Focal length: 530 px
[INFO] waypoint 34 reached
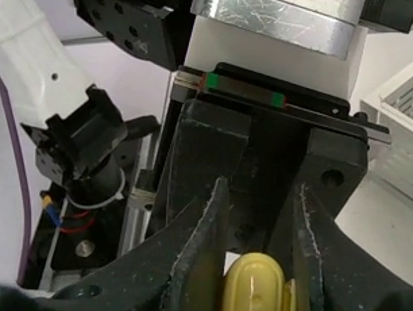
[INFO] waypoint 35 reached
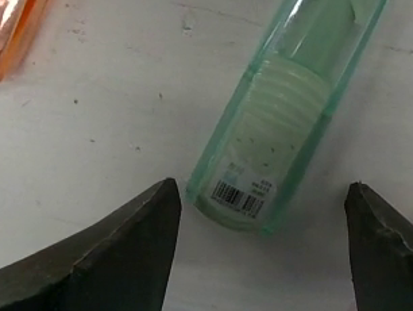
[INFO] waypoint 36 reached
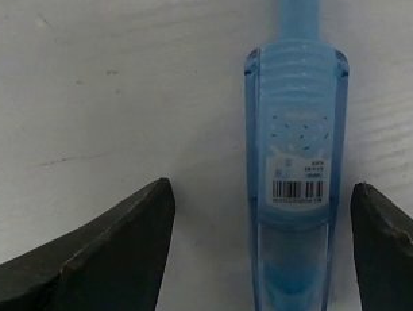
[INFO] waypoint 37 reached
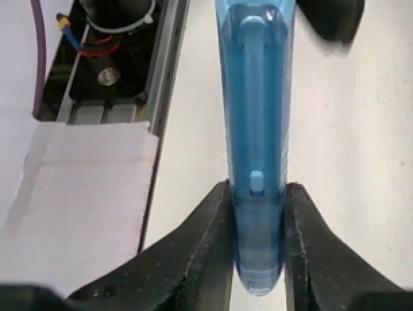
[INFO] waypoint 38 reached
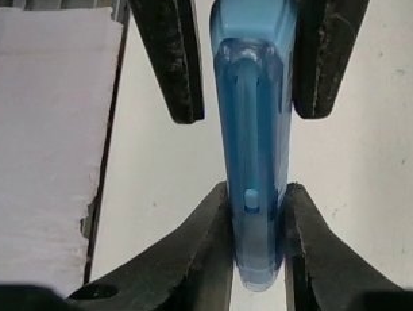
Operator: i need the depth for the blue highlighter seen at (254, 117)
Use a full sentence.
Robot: The blue highlighter seen at (254, 117) is at a depth of 9.3 cm.
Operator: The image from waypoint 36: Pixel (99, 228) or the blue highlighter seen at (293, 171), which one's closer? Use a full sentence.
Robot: In the depth comparison of the blue highlighter seen at (293, 171) and pixel (99, 228), the closer one is pixel (99, 228).
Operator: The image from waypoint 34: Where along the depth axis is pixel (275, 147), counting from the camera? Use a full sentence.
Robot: The distance between the camera and pixel (275, 147) comes out to 18.2 cm.
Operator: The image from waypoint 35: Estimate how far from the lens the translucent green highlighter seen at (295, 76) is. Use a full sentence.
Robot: The camera depth at the translucent green highlighter seen at (295, 76) is 13.5 cm.
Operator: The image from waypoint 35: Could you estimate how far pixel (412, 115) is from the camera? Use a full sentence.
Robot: Pixel (412, 115) sits 13.4 cm from the camera.
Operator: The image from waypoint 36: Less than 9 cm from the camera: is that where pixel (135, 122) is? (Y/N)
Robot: N
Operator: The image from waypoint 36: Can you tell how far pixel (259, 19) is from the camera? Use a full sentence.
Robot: The estimated depth of pixel (259, 19) from the camera is 14.0 cm.
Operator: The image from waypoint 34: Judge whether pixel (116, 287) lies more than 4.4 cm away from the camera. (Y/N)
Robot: Y
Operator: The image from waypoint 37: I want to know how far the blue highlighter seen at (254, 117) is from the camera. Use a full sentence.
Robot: From the lens, the blue highlighter seen at (254, 117) is about 9.9 cm away.
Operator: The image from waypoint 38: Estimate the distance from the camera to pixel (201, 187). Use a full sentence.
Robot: Measured from the camera, pixel (201, 187) is 35.7 cm away.
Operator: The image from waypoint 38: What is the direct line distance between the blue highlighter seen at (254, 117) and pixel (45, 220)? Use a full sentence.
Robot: The Euclidean distance from the blue highlighter seen at (254, 117) to pixel (45, 220) measures 30.4 cm.
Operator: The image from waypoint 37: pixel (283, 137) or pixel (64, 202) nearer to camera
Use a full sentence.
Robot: The nearer to the camera, of pixel (283, 137) and pixel (64, 202), is pixel (283, 137).
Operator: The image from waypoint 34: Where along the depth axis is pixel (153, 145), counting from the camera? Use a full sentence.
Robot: Pixel (153, 145) appears at a camera distance of 66.4 cm.
